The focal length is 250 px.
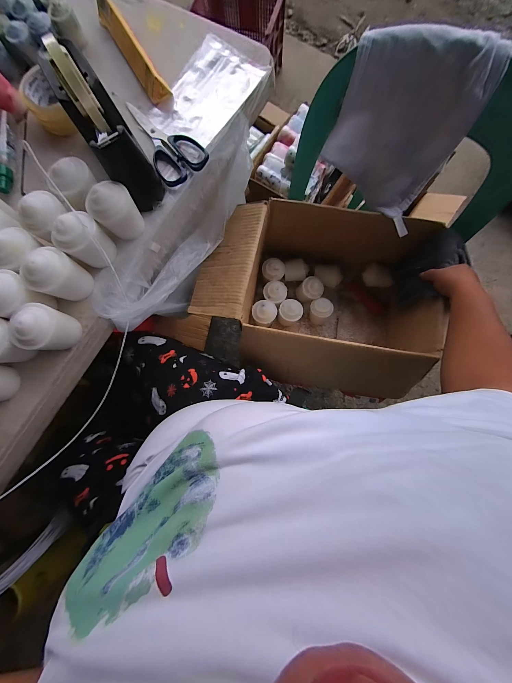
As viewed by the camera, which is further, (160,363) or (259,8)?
(259,8)

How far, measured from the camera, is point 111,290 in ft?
1.22

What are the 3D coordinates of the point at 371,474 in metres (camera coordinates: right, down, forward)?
(0.075, 0.086, 0.164)

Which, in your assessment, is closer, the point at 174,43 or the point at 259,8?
the point at 174,43

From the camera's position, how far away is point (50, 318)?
0.31m

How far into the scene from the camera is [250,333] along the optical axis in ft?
1.52

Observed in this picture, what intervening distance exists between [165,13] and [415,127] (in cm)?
46.9

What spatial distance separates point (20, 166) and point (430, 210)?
1121mm

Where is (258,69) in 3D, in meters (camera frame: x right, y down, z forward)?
(0.003, -0.427, 0.399)

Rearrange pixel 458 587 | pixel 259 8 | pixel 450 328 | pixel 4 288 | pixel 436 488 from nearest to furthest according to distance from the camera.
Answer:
pixel 458 587, pixel 436 488, pixel 4 288, pixel 450 328, pixel 259 8

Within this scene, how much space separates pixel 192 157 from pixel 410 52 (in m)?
0.36

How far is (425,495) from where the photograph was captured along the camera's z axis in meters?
0.14

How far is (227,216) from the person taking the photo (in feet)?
1.61

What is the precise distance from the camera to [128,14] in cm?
43.2

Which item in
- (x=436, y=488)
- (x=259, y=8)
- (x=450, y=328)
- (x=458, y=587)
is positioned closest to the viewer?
(x=458, y=587)

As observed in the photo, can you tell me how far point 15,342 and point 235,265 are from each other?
13.75 inches

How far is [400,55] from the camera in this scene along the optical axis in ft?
1.26

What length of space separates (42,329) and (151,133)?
1.123 ft

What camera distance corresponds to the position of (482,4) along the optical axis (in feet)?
4.42

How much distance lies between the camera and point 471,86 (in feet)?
1.24

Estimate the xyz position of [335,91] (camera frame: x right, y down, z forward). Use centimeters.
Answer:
(13.1, -41.1, 41.9)

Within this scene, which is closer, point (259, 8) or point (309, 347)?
point (309, 347)

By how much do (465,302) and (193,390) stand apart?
0.46m
